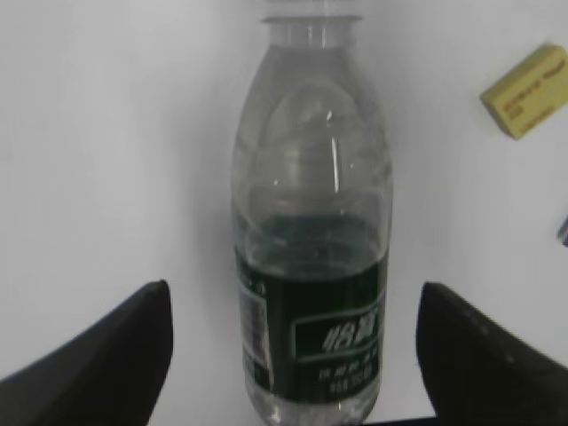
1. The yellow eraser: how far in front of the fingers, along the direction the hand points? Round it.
Around 8 cm
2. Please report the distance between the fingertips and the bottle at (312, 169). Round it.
Around 5 cm
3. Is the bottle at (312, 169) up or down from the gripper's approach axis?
Up
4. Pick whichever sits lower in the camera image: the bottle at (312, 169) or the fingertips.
The fingertips
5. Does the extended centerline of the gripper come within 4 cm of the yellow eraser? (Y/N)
N
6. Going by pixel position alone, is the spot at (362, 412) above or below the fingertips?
Below
